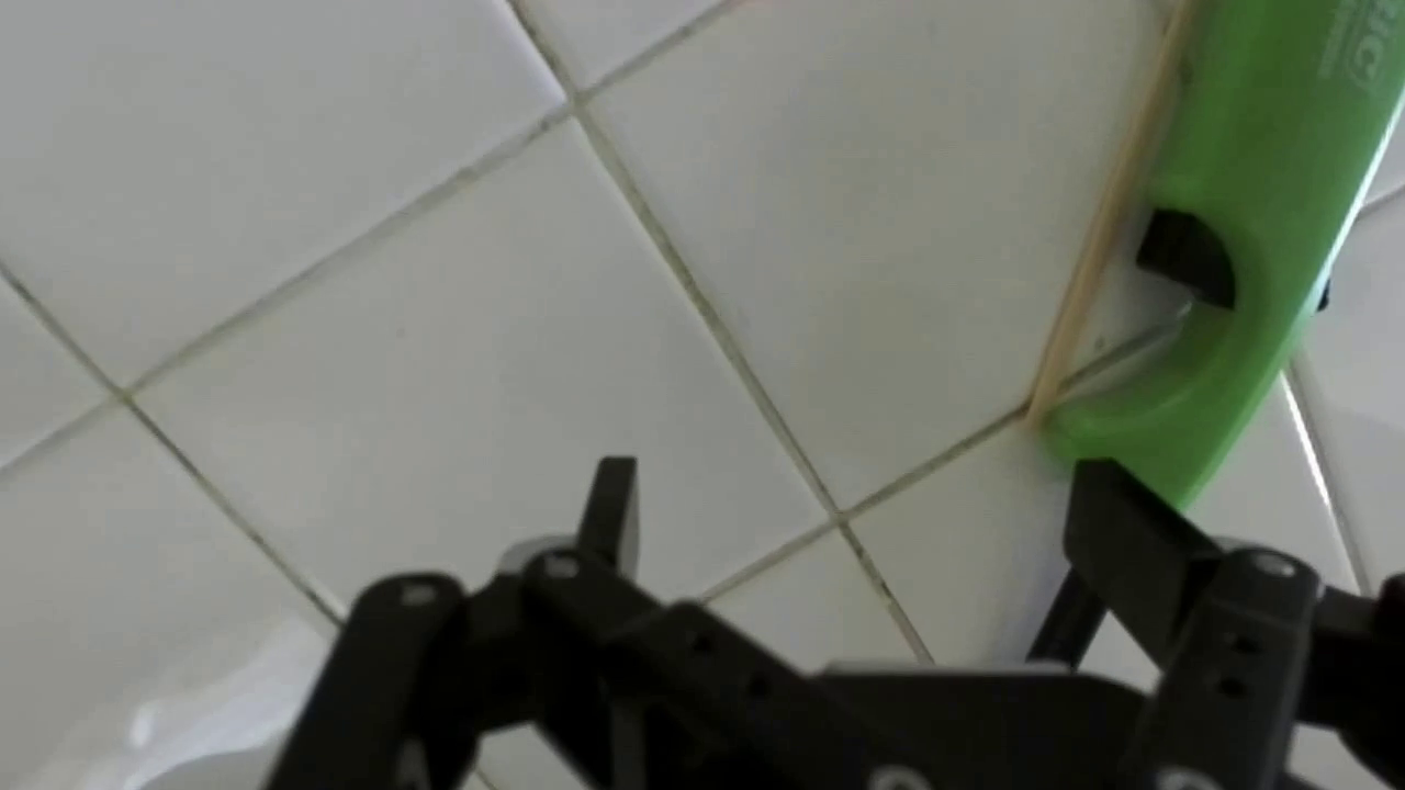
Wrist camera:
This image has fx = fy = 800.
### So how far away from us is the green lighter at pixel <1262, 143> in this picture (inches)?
Approx. 6.1 in.

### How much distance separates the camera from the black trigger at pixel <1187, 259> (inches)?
Approx. 6.7 in.

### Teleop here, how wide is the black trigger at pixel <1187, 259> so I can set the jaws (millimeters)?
Approx. 12 mm.

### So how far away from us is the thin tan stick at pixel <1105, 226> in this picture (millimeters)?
Approx. 179 mm.

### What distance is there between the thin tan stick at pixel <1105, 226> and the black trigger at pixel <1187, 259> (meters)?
Approx. 0.018 m.

